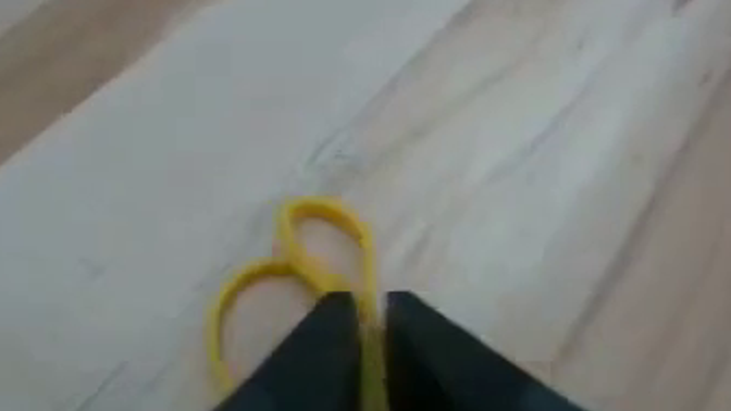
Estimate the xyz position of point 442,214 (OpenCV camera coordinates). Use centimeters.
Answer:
(1.3, 0.1, 12.4)

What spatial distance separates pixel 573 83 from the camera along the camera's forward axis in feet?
0.472

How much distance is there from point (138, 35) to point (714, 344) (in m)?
0.120

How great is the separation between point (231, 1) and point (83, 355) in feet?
0.272

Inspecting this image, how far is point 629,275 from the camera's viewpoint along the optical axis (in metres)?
0.120

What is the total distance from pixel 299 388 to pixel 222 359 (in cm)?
3.7

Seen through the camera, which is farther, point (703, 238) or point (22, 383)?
point (703, 238)

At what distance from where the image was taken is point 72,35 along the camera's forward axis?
0.142 metres

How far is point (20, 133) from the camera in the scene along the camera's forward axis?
127mm

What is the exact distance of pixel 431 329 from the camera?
0.092 m

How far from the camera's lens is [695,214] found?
128 millimetres

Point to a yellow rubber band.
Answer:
(290, 266)

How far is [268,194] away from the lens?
12.4 cm

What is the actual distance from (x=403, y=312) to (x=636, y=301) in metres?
0.043

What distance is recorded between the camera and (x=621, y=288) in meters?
0.118

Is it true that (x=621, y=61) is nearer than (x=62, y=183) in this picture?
No

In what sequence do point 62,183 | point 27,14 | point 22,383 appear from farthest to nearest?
point 27,14, point 62,183, point 22,383

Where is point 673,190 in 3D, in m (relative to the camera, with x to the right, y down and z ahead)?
(0.055, -0.003, 0.131)
